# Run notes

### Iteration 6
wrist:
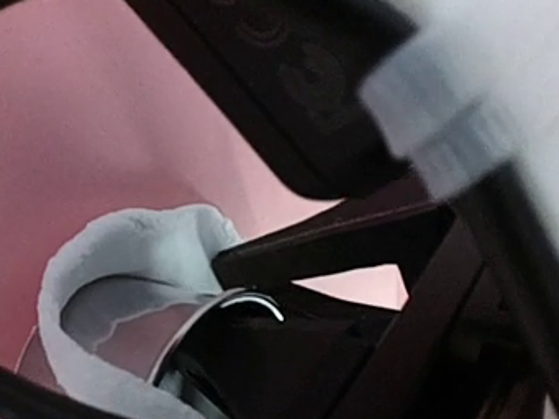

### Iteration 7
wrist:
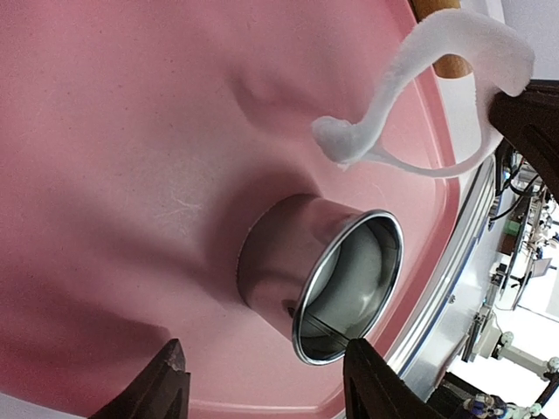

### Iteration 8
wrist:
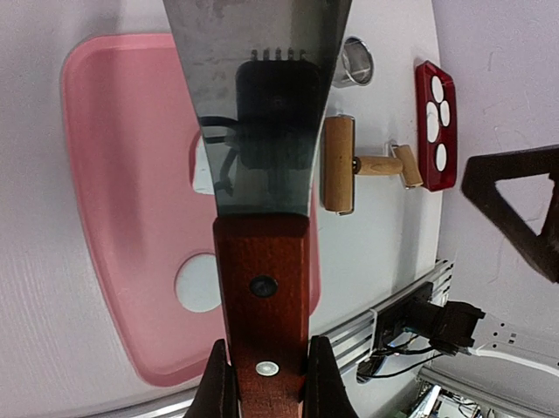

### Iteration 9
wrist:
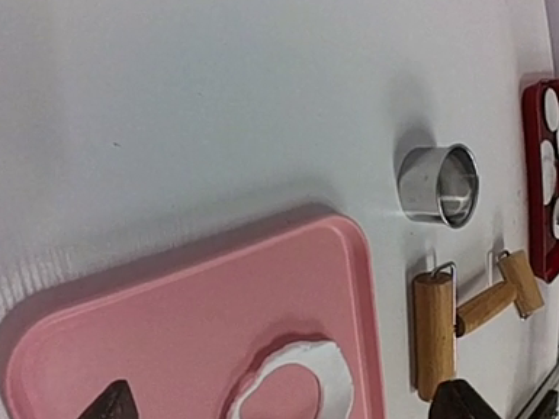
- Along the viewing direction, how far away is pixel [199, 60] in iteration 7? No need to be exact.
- 8 cm.
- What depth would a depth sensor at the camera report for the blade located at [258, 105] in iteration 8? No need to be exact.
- 6 cm.
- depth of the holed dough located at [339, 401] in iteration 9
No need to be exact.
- 31 cm.
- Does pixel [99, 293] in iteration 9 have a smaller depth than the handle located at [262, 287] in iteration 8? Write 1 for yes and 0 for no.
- 0
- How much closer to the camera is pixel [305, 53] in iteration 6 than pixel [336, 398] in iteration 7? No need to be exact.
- 16 cm.
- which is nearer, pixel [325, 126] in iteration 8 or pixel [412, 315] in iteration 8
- Pixel [325, 126] in iteration 8.
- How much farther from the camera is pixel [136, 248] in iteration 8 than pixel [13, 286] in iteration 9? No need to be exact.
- 3 cm.
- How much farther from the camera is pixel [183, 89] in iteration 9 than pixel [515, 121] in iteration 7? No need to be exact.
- 15 cm.
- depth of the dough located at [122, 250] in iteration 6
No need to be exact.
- 12 cm.
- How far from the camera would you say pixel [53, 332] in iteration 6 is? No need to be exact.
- 10 cm.
